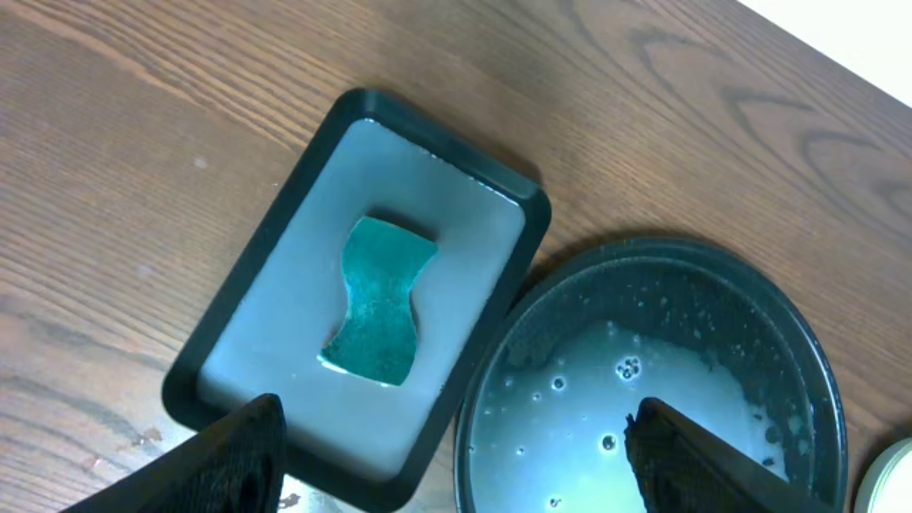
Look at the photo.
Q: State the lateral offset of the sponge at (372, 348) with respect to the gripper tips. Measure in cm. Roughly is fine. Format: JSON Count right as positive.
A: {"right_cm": -6}
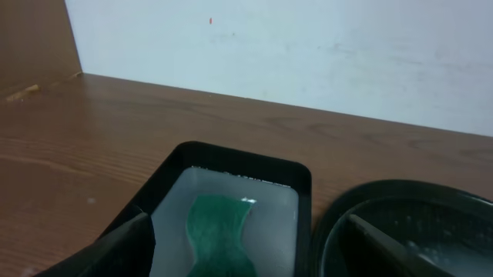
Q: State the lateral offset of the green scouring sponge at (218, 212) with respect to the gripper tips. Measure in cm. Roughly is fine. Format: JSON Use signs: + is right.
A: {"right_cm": -3}
